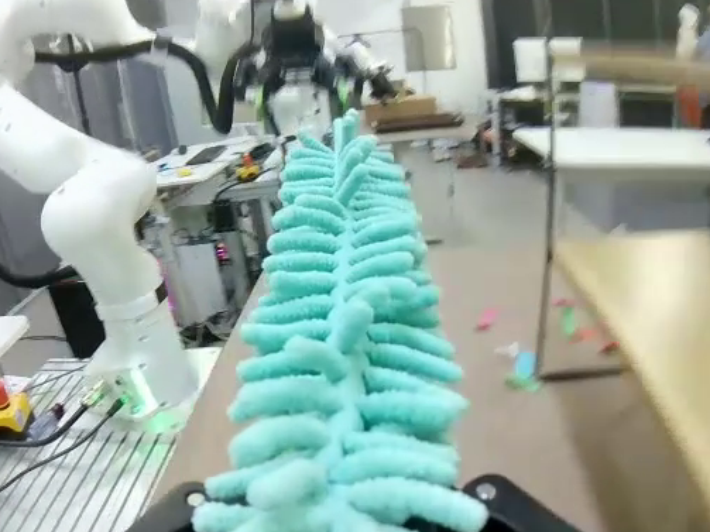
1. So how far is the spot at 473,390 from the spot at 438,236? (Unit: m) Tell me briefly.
2.84 m or so.
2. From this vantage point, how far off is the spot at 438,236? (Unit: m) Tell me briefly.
Close to 3.33 m.
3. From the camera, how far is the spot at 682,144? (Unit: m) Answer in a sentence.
That's 1.65 m.
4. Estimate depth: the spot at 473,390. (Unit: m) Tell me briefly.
0.54 m from the camera.
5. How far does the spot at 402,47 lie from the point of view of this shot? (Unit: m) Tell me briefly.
Somewhere near 5.62 m.
